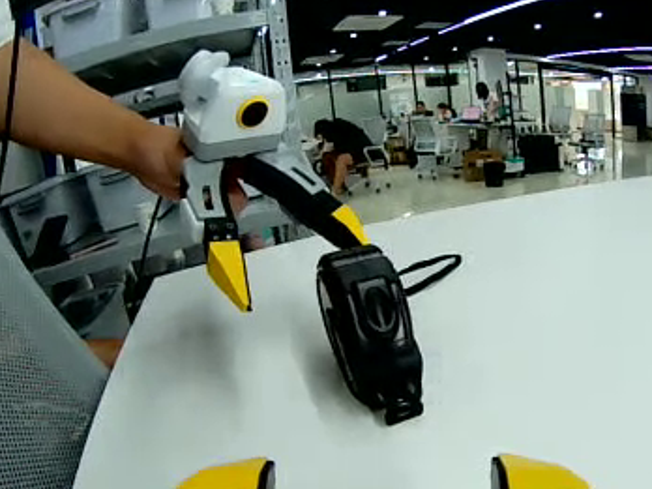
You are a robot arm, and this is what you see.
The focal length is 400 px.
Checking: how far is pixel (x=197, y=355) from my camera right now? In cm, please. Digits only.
32.3
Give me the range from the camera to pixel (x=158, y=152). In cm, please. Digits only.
32.1
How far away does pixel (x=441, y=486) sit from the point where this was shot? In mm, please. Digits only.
158
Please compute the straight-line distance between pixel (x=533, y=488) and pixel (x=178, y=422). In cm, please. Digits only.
23.2
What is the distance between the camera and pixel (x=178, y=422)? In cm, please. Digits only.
23.8
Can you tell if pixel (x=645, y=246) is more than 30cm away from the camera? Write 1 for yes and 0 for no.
1
